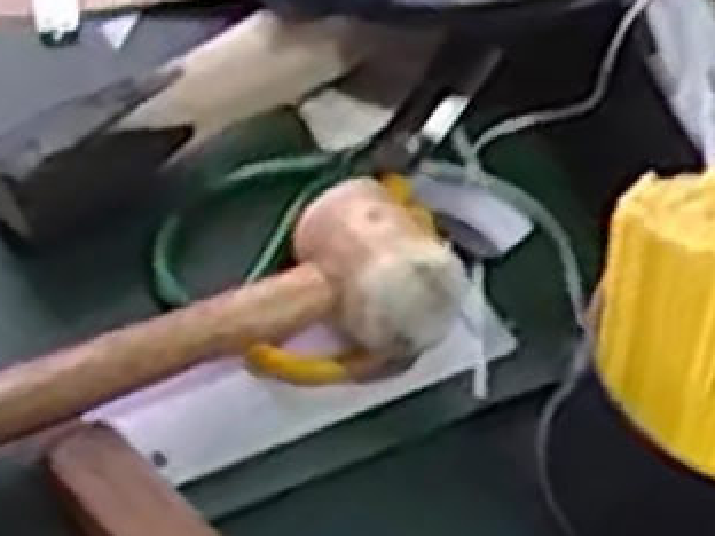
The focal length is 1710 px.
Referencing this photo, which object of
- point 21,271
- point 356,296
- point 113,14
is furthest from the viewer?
point 113,14

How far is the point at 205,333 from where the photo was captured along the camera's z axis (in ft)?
1.862

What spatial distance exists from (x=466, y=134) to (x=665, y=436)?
0.182 m

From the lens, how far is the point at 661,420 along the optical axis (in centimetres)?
54.7

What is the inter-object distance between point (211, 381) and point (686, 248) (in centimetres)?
16.7

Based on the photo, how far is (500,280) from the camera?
2.079 ft

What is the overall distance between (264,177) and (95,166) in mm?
68

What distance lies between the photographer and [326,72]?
26.32 inches

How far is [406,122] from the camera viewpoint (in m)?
0.678

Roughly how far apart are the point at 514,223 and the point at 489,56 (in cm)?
10.2

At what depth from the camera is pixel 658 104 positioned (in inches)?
25.91

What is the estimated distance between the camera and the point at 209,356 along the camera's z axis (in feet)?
1.883

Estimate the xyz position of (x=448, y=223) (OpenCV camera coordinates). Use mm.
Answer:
(34, -17, 650)

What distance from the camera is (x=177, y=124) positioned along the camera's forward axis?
24.90 inches

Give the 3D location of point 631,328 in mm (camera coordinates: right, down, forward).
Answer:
(86, 19, 541)

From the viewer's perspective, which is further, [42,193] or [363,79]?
[363,79]

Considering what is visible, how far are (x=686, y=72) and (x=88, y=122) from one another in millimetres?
231

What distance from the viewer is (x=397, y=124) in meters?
0.676

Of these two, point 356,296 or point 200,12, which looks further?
point 200,12

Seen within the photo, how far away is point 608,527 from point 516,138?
184 mm

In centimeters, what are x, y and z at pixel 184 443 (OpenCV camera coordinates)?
(-5.9, 6.0, 58.9)

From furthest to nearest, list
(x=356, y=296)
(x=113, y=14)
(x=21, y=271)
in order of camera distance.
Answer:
(x=113, y=14), (x=21, y=271), (x=356, y=296)
